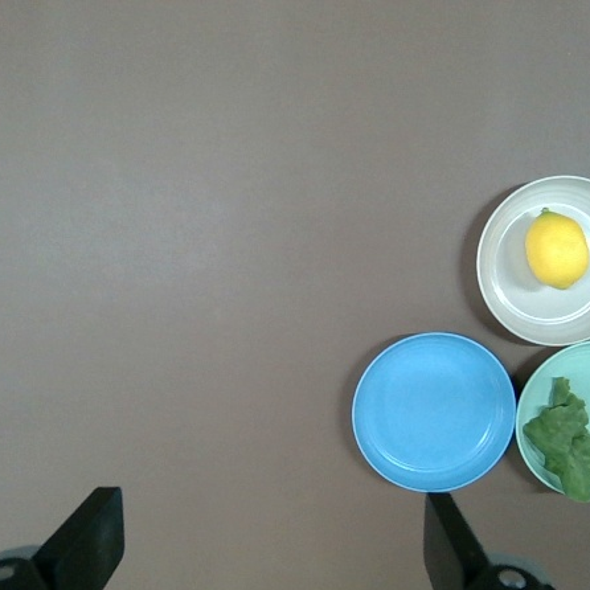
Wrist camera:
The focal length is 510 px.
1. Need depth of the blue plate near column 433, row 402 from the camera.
The camera depth at the blue plate near column 433, row 402 is 629 mm.
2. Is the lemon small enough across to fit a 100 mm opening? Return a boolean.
True
